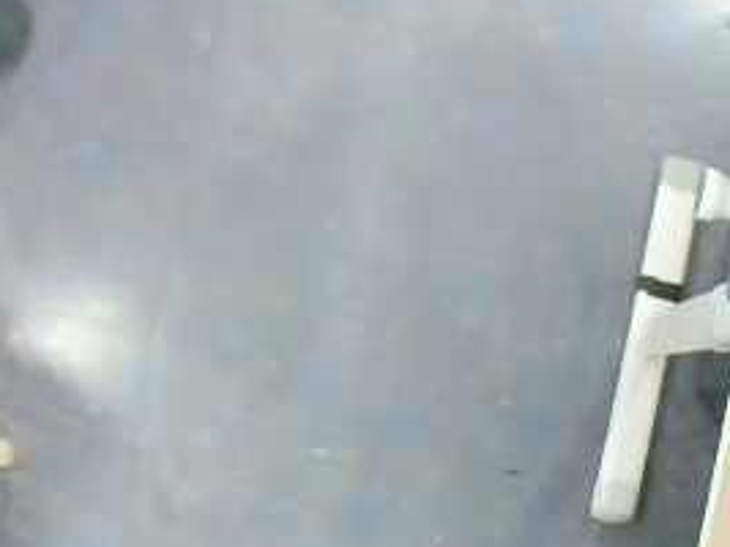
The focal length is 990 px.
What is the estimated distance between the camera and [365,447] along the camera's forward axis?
1340mm

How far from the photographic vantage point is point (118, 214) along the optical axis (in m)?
1.413

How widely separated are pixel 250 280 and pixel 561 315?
1.422 ft

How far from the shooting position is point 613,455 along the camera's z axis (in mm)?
1264

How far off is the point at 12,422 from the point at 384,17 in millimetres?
793

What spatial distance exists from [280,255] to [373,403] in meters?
0.242

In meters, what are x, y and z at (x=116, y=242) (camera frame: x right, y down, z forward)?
(-0.360, -0.051, 1.410)

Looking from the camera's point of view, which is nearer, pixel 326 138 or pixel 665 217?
pixel 665 217

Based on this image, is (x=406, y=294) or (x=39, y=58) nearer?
(x=406, y=294)

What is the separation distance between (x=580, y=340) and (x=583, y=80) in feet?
1.206

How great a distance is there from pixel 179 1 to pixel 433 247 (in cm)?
53.4

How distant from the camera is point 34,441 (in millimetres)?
1395

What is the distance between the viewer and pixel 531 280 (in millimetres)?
1342

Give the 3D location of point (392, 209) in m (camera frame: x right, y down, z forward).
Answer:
(0.036, -0.089, 1.371)

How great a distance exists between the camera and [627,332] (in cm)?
131.3

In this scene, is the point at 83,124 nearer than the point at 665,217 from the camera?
No

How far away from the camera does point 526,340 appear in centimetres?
133.5

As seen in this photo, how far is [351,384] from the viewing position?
4.434 ft

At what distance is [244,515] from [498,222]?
53.6 cm

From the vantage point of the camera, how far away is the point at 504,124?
1367 millimetres

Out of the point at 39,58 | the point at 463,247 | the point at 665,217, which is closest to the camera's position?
the point at 665,217

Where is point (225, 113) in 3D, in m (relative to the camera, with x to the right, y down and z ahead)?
(-0.203, -0.231, 1.411)

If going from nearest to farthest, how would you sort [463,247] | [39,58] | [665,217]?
[665,217] → [463,247] → [39,58]
